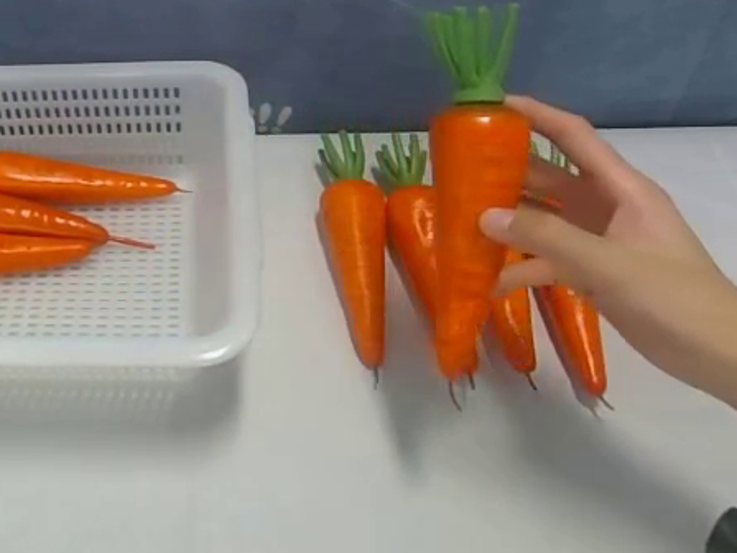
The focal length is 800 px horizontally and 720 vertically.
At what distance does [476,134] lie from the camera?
15.47 inches

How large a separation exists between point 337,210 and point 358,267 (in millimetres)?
46

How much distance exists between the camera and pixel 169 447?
0.491 meters

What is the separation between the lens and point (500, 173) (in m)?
0.399

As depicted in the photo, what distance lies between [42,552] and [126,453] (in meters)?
0.075

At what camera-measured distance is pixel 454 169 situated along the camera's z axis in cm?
39.9

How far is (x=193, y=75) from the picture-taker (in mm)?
571

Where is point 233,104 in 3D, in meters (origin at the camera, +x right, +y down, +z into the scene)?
(-0.087, -0.128, 0.534)

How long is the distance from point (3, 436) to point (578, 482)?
332 mm

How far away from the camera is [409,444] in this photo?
1.705 ft

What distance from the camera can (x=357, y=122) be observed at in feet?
2.253

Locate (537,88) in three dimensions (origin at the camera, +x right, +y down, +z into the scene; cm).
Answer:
(13.1, -16.6, 67.3)

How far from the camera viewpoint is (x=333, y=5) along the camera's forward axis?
22.44 inches

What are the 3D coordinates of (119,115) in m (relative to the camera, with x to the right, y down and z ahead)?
(-0.181, -0.131, 0.570)

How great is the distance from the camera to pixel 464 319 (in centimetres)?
42.1
